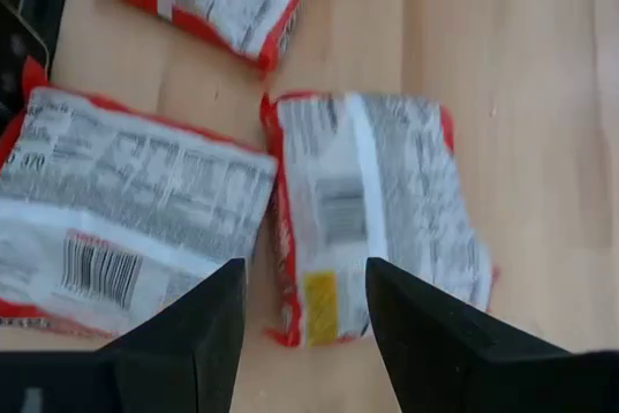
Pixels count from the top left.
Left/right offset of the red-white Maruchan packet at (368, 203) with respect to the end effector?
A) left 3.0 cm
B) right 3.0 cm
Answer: B) right 3.0 cm
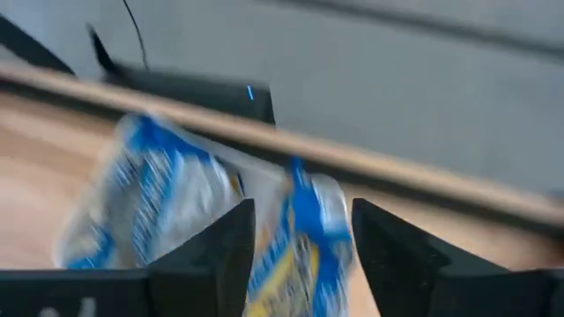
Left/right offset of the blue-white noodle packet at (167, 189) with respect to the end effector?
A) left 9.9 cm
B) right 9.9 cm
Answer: A) left 9.9 cm
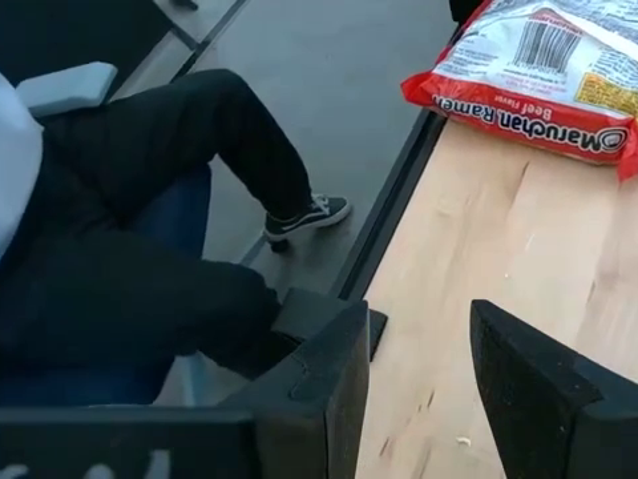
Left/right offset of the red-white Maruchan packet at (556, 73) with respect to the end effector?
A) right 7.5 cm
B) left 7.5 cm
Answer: A) right 7.5 cm
